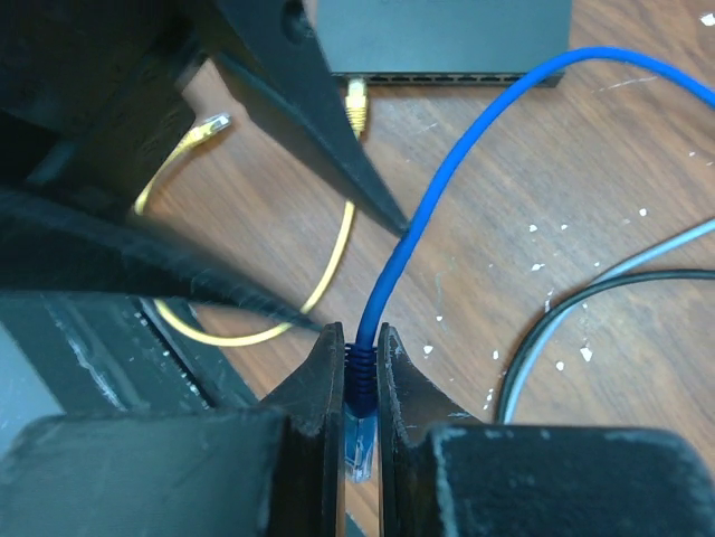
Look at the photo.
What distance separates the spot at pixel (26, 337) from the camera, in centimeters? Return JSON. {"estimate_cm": 37.3}
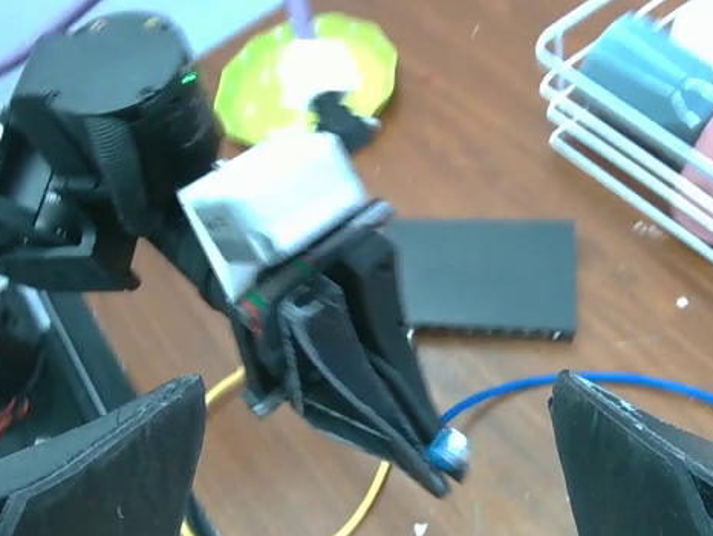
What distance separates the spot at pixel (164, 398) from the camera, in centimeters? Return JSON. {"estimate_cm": 12.5}
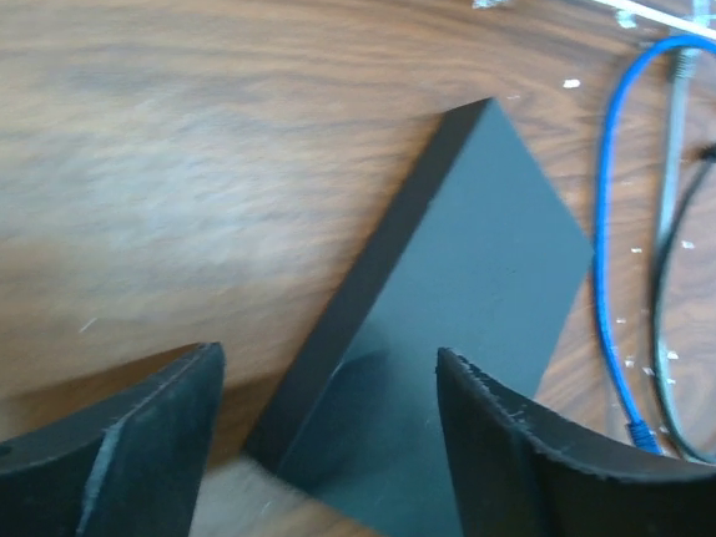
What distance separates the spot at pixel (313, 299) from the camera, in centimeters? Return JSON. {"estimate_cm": 17.2}
